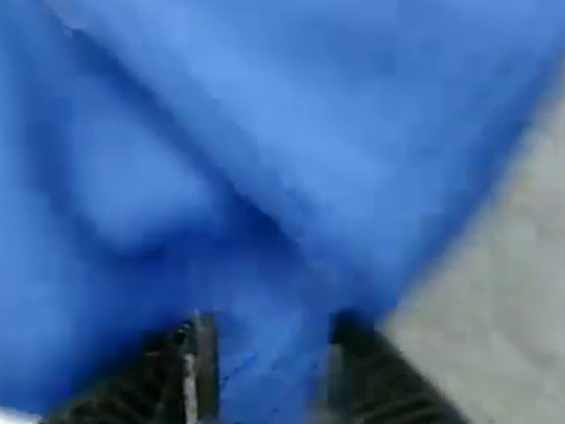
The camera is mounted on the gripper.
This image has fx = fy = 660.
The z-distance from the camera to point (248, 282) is 12.6 cm.
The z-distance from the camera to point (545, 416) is 13.7 cm.
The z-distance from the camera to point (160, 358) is 11.5 cm.
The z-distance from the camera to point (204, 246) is 12.5 cm.
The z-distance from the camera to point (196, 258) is 12.5 cm.
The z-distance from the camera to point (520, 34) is 14.6 cm.
